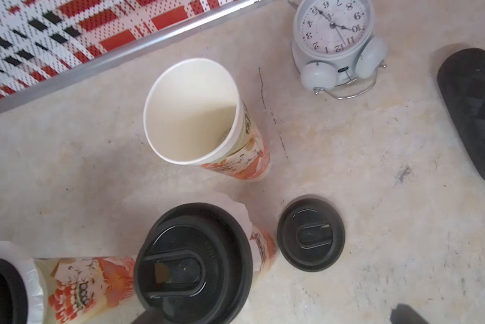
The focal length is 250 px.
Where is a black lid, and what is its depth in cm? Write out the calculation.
Pixel: (310, 229)
Edge pixels: (277, 234), (344, 234)
Size in the image = 344 - 277 = 67 px
Real size ≈ 8.7 cm
Depth = focal length * real size / size in the image = 250 * 8.7 / 67 = 32.5 cm
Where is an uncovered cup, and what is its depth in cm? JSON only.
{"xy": [180, 98], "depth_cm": 23.7}
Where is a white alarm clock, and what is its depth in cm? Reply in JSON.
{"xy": [337, 51], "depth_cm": 32.6}
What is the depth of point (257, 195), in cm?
36.9
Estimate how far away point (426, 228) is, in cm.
31.6
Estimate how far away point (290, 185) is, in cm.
36.1
